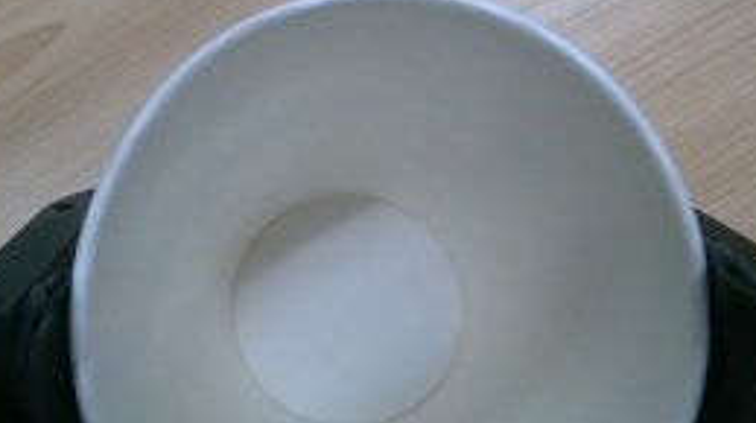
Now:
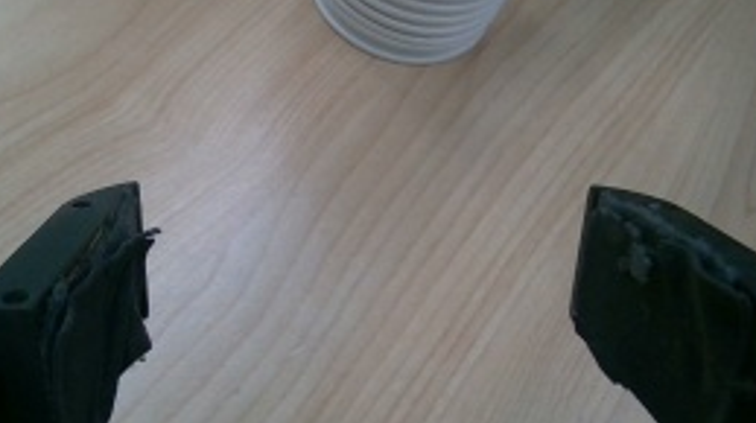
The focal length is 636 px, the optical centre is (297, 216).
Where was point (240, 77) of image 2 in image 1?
out of view
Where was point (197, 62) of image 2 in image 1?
out of view
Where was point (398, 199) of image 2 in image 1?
out of view
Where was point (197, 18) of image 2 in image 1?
out of view
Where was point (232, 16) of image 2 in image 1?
out of view
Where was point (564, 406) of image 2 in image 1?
out of view
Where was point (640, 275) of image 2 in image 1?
on the gripper
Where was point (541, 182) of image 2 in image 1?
out of view
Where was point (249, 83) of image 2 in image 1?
out of view
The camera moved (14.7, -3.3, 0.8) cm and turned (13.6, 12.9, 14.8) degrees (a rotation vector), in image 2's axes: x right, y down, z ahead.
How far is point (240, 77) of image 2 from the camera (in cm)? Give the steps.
Match in image 1: out of view, so can't triangulate
Depth by eye ≈ 21.9 cm
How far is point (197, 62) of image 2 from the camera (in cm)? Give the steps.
Match in image 1: out of view, so can't triangulate
Depth by eye ≈ 21.9 cm
